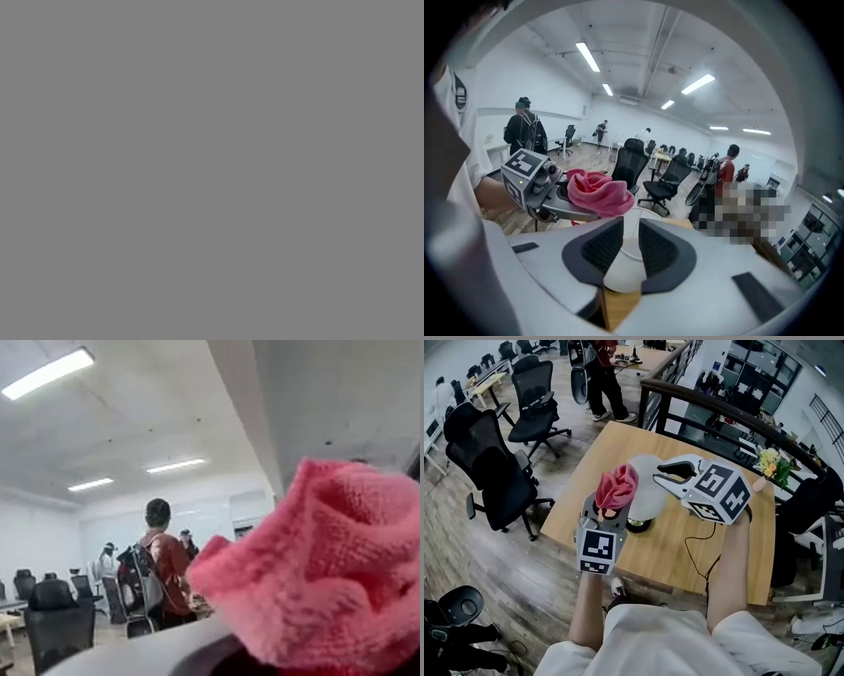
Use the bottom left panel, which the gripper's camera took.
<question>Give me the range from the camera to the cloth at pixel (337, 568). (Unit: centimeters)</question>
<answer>5.9 cm.</answer>
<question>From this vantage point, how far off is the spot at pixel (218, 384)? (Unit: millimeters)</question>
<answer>It's roughly 3516 mm from the lens.</answer>
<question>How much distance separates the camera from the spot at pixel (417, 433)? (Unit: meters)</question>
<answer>It's roughly 4.015 m from the lens.</answer>
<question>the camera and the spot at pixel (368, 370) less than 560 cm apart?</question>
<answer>yes</answer>
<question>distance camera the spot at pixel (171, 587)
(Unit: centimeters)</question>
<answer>Roughly 166.4 cm.</answer>
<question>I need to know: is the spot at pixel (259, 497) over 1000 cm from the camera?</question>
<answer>no</answer>
